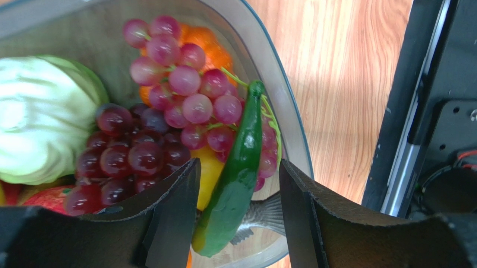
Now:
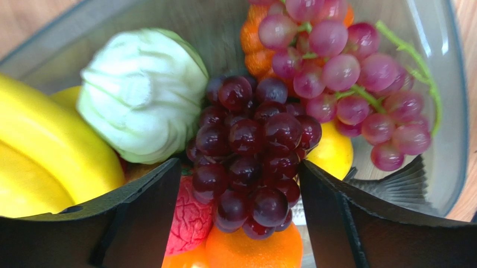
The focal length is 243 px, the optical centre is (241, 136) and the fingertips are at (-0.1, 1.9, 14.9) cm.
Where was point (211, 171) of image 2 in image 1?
[83, 192]
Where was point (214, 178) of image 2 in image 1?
[86, 198]
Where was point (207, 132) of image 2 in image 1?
[85, 155]
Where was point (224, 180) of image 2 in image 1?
[96, 200]
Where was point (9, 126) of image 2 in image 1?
out of view
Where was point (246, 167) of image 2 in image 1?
[116, 188]
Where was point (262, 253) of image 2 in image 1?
out of view
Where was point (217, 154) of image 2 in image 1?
[95, 176]
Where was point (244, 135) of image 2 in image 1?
[114, 159]
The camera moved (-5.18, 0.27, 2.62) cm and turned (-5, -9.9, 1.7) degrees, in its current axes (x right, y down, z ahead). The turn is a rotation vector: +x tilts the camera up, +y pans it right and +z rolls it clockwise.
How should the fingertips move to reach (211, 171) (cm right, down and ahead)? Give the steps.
Same point in image 1: (83, 192)
Lens distortion: small
Corrected for the turn = (83, 192) rotated by (5, 9.9, -1.7) degrees = (140, 170)
Parallax in x = 140 - 211 = -71 px
Pixels from centre = 140 - 241 = -101 px
Depth = (focal length * move right - pixels from centre * move ahead) / parallax = (243 * (-5.18) - (-101) * 2.62) / (-71) = (-1258.74 - (-264.62)) / (-71) = -994.12 / (-71) = 14.0 cm
Right of the camera = (x - centre x) * depth / focal length = (211 - 241) * 14.0 / 243 = -1.7 cm
Down from the camera = (y - centre y) * depth / focal length = (171 - 136) * 14.0 / 243 = 2.0 cm
From the fingertips = (right, down, depth) - fingertips = (-1.7, 2.0, 14.0) - (-0.1, 1.9, 14.9) = (-1.6, 0.1, -0.9) cm
Would the fingertips close on that exact spot? yes
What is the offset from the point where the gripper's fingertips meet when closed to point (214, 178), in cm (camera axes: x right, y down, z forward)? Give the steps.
Same point in image 1: (86, 198)
Lens distortion: small
Corrected for the turn = (86, 198) rotated by (5, 9.9, -1.7) degrees = (143, 175)
Parallax in x = 143 - 214 = -71 px
Pixels from centre = 143 - 241 = -98 px
Depth = (focal length * move right - pixels from centre * move ahead) / parallax = (243 * (-5.18) - (-98) * 2.62) / (-71) = (-1258.74 - (-256.76)) / (-71) = -1001.98 / (-71) = 14.1 cm
Right of the camera = (x - centre x) * depth / focal length = (214 - 241) * 14.1 / 243 = -1.6 cm
Down from the camera = (y - centre y) * depth / focal length = (178 - 136) * 14.1 / 243 = 2.4 cm
From the fingertips = (right, down, depth) - fingertips = (-1.6, 2.4, 14.1) - (-0.1, 1.9, 14.9) = (-1.5, 0.5, -0.8) cm
Would the fingertips close on that exact spot? yes
